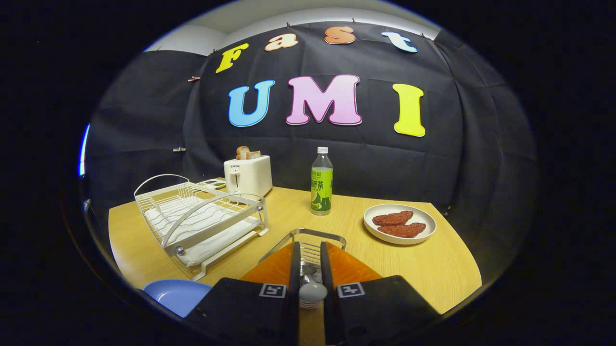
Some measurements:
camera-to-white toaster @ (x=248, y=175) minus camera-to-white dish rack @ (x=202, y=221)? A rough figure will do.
5 in.

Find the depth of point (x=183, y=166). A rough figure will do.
34 in.

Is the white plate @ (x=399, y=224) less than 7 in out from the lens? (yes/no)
No.

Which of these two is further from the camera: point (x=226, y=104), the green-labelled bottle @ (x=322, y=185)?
Point (x=226, y=104).

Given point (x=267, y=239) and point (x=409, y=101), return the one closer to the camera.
Point (x=267, y=239).

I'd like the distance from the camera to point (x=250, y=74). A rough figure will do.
27 in.

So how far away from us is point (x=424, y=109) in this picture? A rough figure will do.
21 in.

